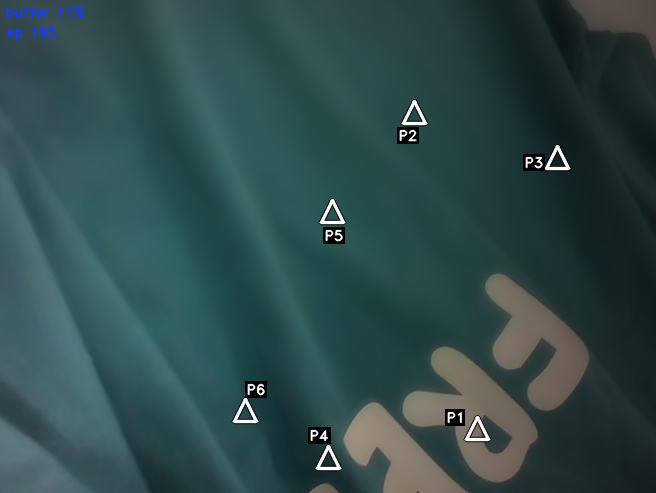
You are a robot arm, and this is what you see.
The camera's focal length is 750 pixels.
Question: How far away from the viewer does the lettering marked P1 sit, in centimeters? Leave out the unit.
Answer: 26.8

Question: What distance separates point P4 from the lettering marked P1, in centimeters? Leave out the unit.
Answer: 6.0

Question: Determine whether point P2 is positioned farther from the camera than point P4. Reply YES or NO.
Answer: YES

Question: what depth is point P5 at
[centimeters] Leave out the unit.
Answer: 28.1

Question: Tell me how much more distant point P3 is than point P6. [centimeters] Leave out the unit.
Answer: 9.1

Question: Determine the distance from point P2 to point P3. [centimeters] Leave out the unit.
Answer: 6.8

